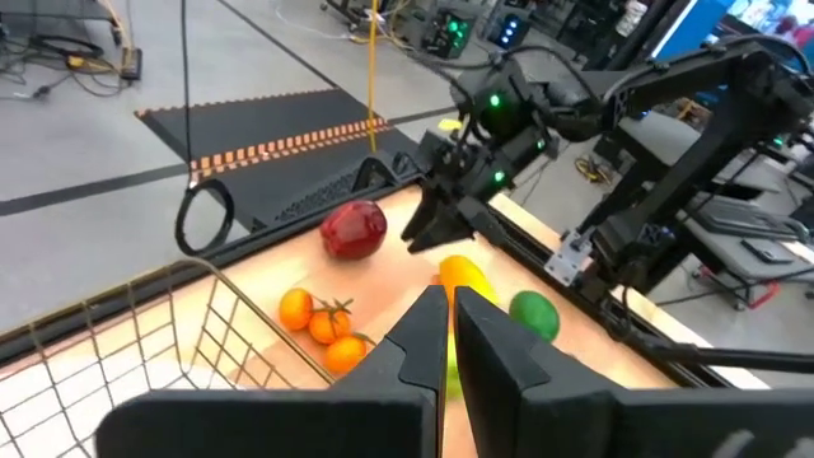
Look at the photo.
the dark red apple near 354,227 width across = 0.09 m
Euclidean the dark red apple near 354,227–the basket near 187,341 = 0.23 m
